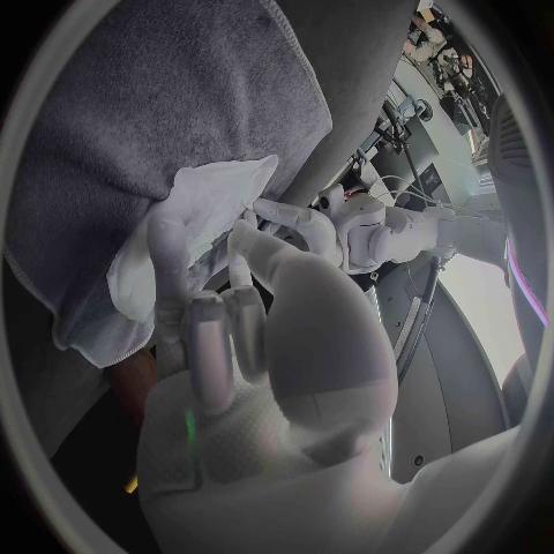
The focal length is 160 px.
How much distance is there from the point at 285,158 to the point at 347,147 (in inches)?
12.41

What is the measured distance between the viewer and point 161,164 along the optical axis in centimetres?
6.4

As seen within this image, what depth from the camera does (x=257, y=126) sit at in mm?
100

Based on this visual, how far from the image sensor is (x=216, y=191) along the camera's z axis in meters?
0.123

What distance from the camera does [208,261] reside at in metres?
0.227

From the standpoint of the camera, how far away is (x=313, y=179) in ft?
1.188

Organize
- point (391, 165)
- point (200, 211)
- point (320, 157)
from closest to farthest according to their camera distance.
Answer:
1. point (200, 211)
2. point (320, 157)
3. point (391, 165)

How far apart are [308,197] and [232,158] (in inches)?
17.23

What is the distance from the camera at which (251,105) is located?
79mm

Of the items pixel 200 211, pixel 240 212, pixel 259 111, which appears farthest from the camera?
pixel 240 212

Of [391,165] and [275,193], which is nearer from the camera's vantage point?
[275,193]

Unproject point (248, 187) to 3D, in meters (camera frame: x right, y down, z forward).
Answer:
(-0.028, -0.081, 0.163)

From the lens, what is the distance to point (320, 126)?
16.4 cm

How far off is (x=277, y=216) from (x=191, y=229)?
12.3 cm

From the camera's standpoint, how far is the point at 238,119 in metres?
0.080

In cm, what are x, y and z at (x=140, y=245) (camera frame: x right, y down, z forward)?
(-9.4, -1.8, 8.5)

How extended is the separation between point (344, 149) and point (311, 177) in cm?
14.2

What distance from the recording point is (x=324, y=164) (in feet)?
1.097

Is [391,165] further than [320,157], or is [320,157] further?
[391,165]

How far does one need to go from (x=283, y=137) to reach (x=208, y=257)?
0.163m

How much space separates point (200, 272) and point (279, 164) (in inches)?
6.77

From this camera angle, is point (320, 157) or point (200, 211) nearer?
point (200, 211)

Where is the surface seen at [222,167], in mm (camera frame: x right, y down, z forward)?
(-40, -69, 107)
